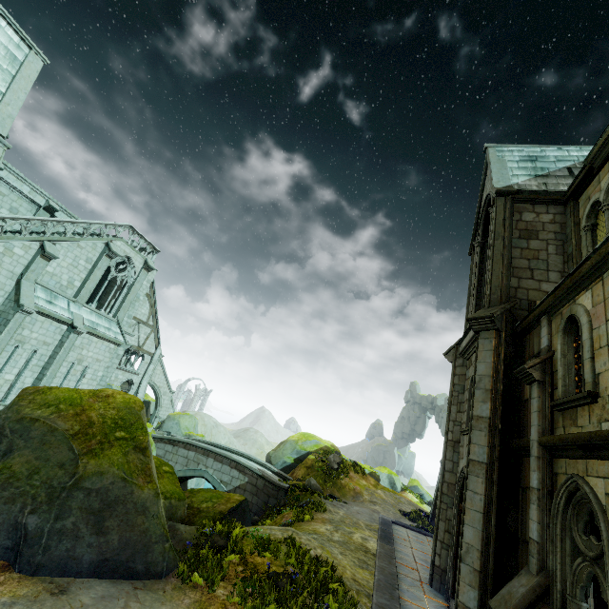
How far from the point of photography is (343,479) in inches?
915

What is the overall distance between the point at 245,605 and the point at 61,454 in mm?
5529

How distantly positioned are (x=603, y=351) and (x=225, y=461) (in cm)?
2157

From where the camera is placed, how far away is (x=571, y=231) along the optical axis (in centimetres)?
1050

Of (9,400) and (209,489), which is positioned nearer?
(209,489)

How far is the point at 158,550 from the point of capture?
286 inches

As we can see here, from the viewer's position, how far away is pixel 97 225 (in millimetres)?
20172

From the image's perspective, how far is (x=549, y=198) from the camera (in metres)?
11.5

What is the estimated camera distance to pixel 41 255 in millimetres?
17188

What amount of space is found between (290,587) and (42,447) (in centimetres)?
694

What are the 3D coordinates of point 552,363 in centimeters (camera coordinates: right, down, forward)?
(618, 148, 760)

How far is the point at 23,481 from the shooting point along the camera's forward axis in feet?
22.3

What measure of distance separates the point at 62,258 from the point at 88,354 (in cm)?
634

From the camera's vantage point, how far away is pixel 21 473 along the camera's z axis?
6.91 meters

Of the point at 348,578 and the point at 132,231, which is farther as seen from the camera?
the point at 132,231

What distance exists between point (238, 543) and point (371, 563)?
5.68 m

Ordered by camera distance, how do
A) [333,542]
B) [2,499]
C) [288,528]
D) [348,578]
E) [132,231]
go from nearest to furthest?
[2,499], [348,578], [288,528], [333,542], [132,231]

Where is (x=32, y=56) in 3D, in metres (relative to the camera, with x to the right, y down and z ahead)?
(-14.94, -13.64, 16.75)

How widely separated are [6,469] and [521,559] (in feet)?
40.4

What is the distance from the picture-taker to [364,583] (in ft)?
30.9

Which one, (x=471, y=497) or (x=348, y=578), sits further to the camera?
(x=348, y=578)

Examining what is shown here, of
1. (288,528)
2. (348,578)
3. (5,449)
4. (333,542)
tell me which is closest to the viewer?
(5,449)

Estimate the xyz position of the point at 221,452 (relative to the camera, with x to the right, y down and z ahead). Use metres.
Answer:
(-5.86, 10.41, 21.42)
